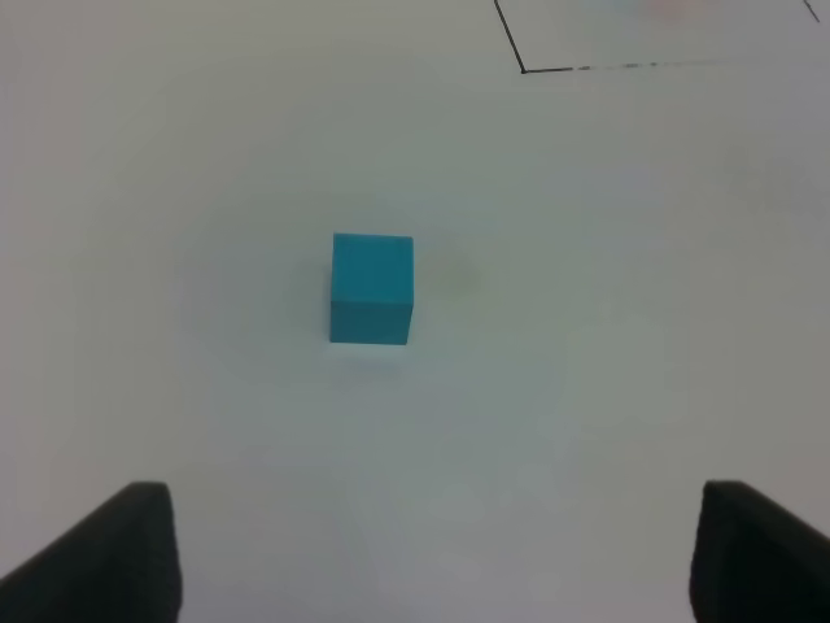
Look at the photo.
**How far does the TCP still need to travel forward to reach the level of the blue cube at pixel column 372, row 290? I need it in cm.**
23.7 centimetres along the approach axis.

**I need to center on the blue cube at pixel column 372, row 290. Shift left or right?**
left

